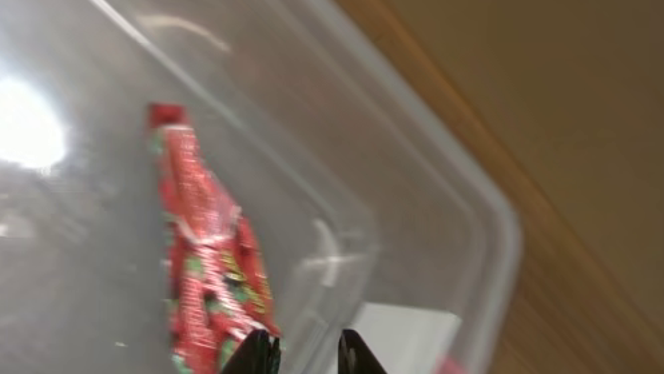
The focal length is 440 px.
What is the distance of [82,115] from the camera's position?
7.97 inches

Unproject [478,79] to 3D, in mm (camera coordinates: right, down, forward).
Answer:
(111, -81, 338)

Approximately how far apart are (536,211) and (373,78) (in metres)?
0.181

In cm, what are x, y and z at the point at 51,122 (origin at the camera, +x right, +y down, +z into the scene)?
(-13.1, -3.0, 19.5)

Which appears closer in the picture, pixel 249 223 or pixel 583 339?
pixel 249 223

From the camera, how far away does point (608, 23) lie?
1.102ft

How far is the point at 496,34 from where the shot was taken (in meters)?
0.331

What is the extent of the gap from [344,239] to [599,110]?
234 millimetres

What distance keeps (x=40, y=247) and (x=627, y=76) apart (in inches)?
15.82

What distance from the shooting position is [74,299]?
0.598ft

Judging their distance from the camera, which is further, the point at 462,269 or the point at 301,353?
the point at 462,269

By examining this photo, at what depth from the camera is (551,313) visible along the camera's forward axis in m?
0.348

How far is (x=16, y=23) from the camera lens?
0.197m

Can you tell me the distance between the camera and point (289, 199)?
0.248 meters

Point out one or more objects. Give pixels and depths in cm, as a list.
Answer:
- tub floor [294,231]: 24.6 cm

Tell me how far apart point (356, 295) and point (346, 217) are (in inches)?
1.86

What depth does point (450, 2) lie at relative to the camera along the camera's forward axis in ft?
1.070
